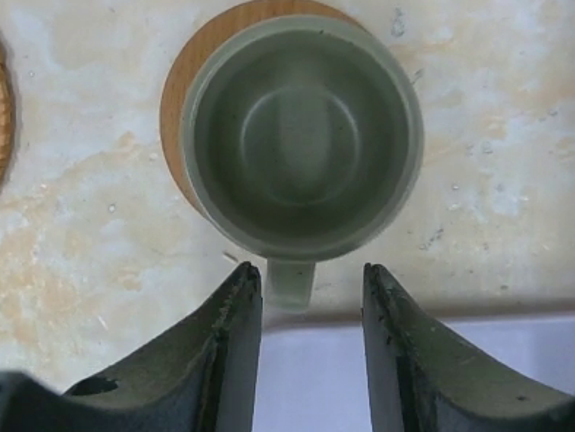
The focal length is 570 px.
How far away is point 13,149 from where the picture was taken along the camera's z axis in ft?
0.697

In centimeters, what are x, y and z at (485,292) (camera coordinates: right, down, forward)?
(7.6, 2.9, 21.7)

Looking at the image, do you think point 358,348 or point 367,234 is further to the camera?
point 358,348

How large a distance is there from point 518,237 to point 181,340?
0.527ft

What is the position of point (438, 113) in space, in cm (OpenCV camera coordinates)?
(5.7, -3.9, 21.2)

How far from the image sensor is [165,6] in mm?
209

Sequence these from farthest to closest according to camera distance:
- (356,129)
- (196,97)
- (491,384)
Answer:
(356,129) → (196,97) → (491,384)

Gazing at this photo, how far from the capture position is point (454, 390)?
2.86 inches

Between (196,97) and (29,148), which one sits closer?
(196,97)

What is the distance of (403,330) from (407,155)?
6.7 centimetres

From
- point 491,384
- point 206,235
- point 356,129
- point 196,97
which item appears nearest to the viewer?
point 491,384

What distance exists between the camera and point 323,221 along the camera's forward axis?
0.173 meters

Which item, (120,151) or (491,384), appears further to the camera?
(120,151)

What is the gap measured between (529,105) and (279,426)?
0.154 metres

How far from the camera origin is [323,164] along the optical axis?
199 mm

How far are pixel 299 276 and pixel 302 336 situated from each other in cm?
5.8

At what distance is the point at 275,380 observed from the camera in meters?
0.216

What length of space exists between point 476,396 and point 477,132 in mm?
160

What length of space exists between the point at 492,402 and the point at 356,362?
0.153m

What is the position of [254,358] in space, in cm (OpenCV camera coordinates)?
(-0.7, 3.1, 12.6)

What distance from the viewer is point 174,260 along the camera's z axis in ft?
0.707

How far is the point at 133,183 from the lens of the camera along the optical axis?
213 mm

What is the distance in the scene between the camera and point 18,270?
21.5 cm
